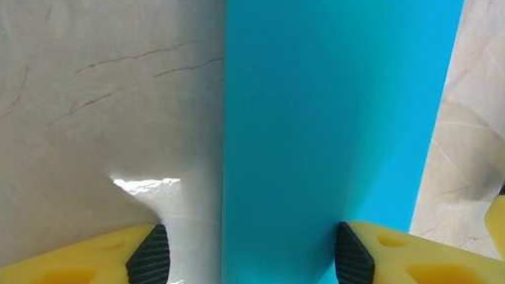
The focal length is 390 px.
Robot self-check: advance 5.5 cm in gripper direction; still short of the paper at (352, 52)?
A. No
B. Yes
A.
Which way is the paper at (352, 52), left or right of the gripper jaws?
A. left
B. right
B.
Tell me whether the paper at (352, 52) is above or below the gripper axis in the wrist view, and how far.
A. up by 3.9 cm
B. down by 3.9 cm
A.
